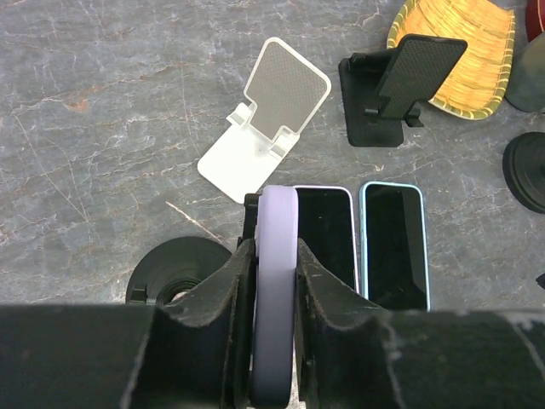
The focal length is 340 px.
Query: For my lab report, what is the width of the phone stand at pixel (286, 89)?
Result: 6.8 cm.
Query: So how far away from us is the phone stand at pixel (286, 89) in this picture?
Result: 28.3 cm.
